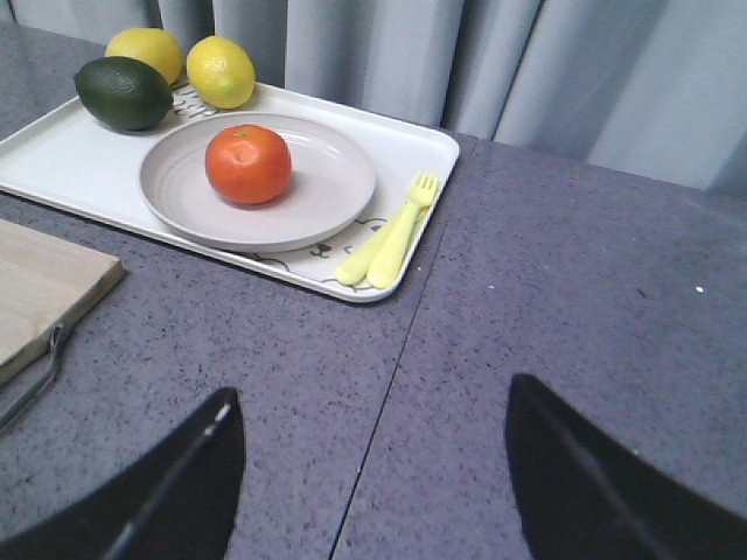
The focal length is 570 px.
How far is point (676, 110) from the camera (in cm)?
54.3
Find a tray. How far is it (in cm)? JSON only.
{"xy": [63, 162], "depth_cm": 52.1}
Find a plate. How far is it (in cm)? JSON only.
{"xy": [330, 189], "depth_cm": 52.0}
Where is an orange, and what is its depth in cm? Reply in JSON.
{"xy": [248, 156], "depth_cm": 45.0}
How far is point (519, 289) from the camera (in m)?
0.443
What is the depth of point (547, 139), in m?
0.604
